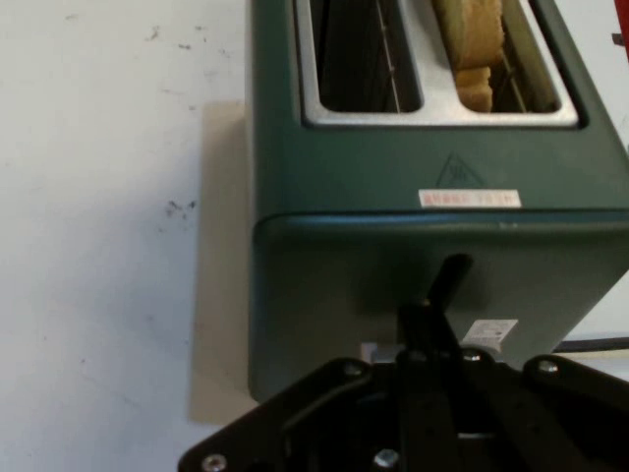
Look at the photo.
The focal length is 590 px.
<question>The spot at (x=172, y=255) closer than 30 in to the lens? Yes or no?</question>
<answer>Yes.</answer>
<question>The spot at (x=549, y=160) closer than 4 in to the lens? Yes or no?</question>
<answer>No.</answer>
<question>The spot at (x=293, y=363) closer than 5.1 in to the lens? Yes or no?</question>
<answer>No.</answer>
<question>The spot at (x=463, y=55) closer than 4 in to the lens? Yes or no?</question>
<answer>No.</answer>
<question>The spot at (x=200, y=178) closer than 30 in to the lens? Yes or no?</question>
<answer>Yes.</answer>
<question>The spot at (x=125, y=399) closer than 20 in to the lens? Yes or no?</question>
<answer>Yes.</answer>
